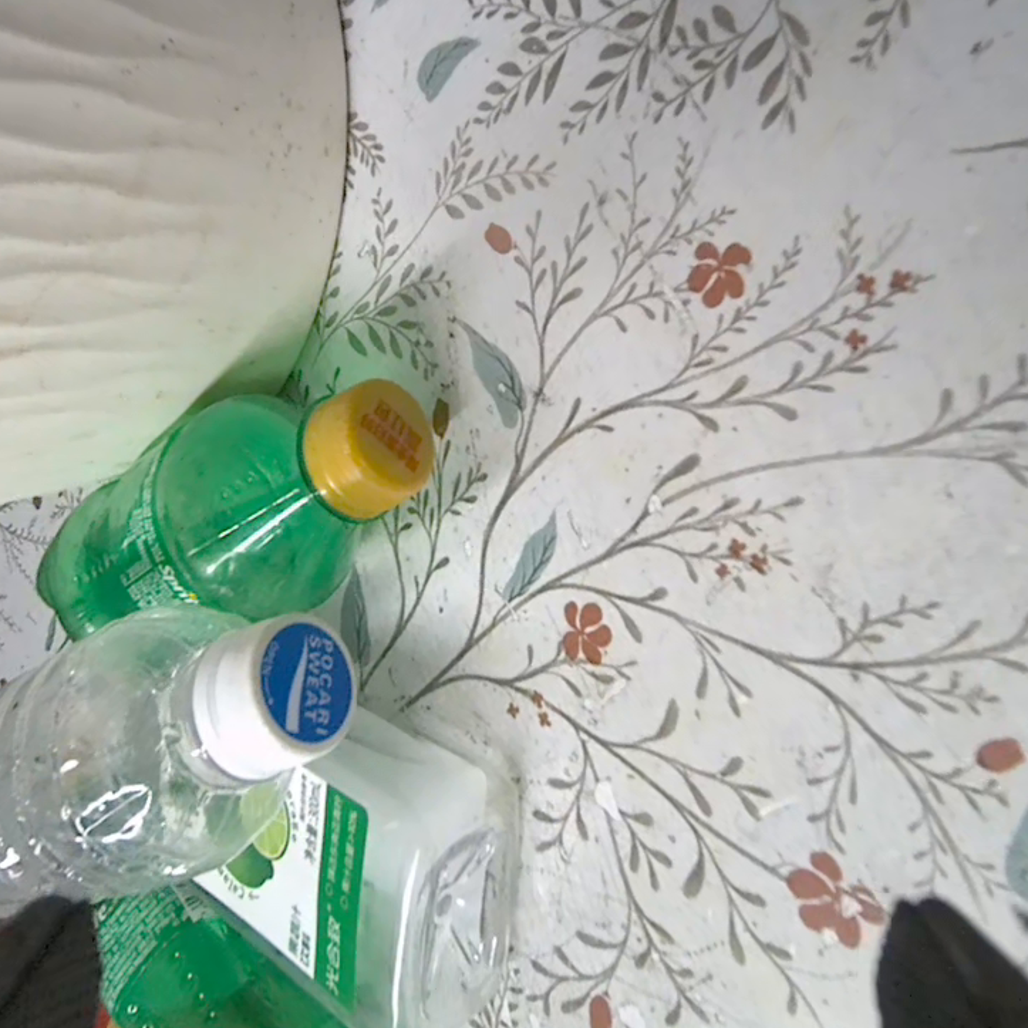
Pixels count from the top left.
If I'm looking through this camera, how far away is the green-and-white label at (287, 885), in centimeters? 26.4
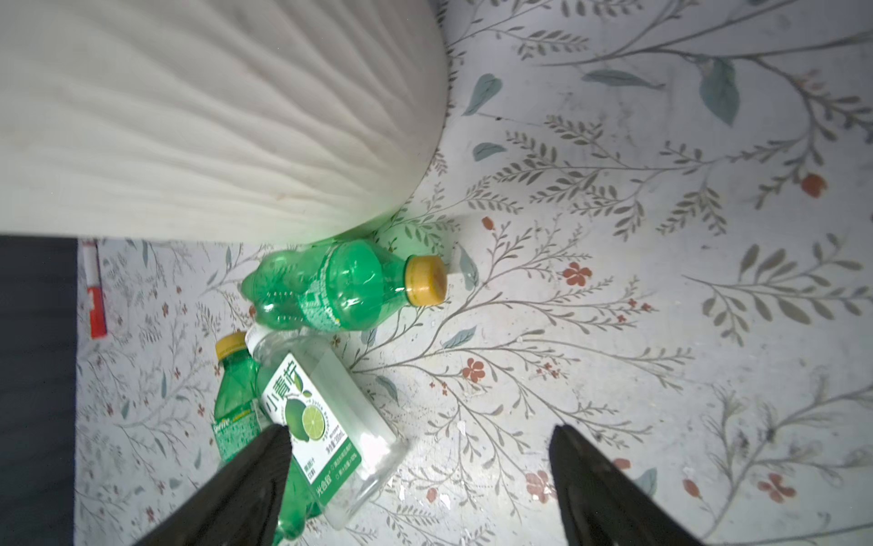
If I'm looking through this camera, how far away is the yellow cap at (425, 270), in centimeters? 18.7
